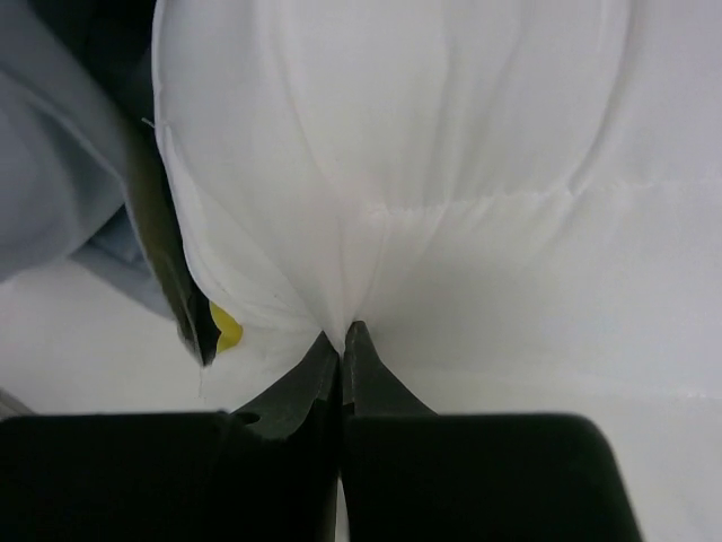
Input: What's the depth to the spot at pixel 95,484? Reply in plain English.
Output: Seen from the camera, the spot at pixel 95,484 lies at a depth of 3.0 cm.
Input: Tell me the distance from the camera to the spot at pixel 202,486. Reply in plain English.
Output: The camera is separated from the spot at pixel 202,486 by 3.0 cm.
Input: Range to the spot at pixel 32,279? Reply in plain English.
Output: The z-distance from the camera to the spot at pixel 32,279 is 32.5 cm.
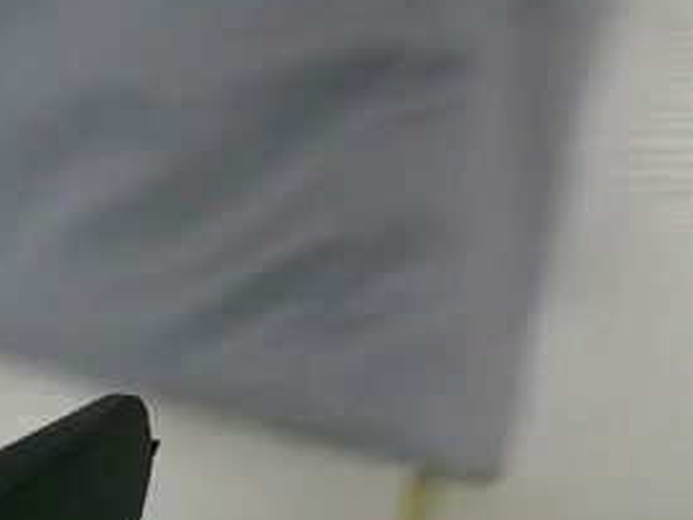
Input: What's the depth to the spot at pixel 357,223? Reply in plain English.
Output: Seen from the camera, the spot at pixel 357,223 lies at a depth of 31.7 cm.
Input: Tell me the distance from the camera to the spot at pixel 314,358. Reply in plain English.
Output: The camera is separated from the spot at pixel 314,358 by 31.8 cm.
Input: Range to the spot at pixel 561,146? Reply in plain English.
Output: The z-distance from the camera to the spot at pixel 561,146 is 29.9 cm.
